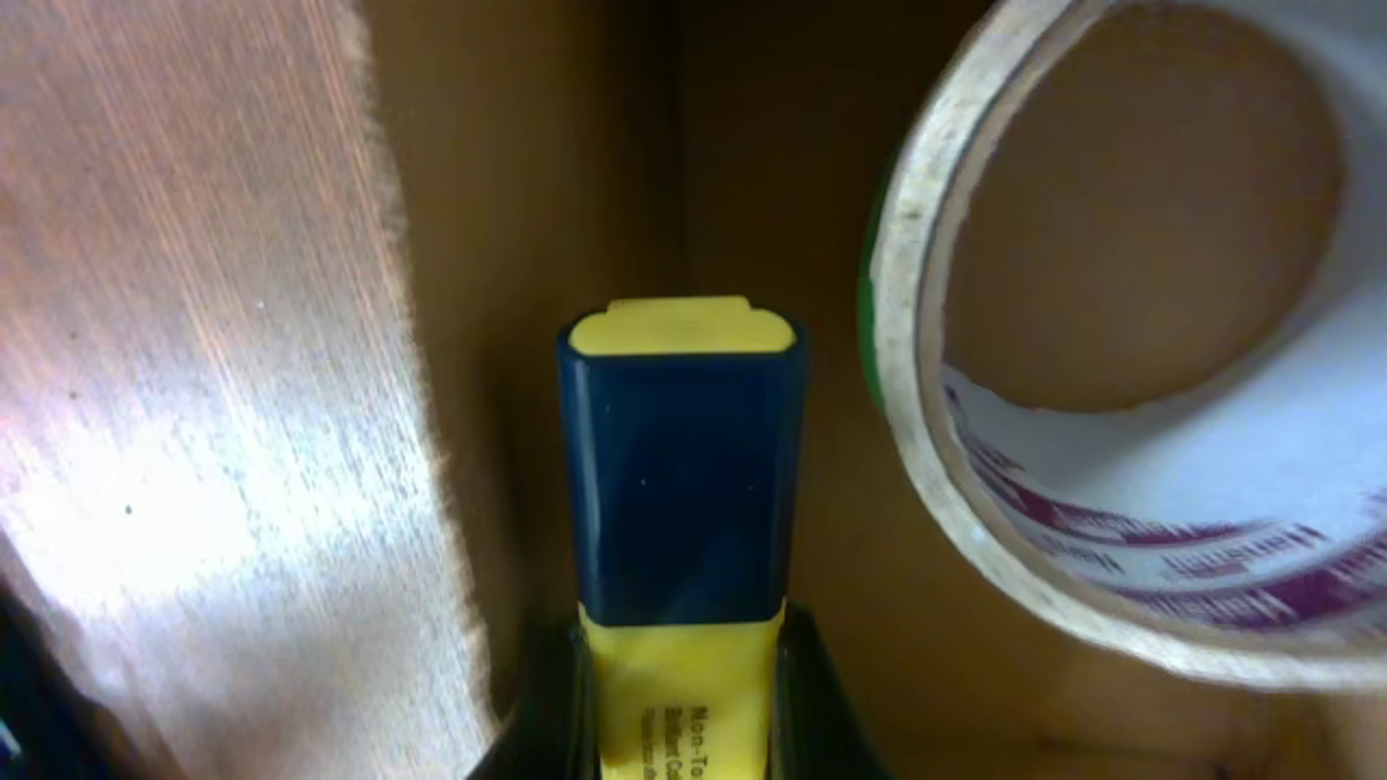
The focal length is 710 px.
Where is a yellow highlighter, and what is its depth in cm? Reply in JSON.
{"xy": [681, 367], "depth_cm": 7.2}
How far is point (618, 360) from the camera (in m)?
0.07
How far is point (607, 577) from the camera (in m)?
0.08
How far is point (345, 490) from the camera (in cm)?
20.8
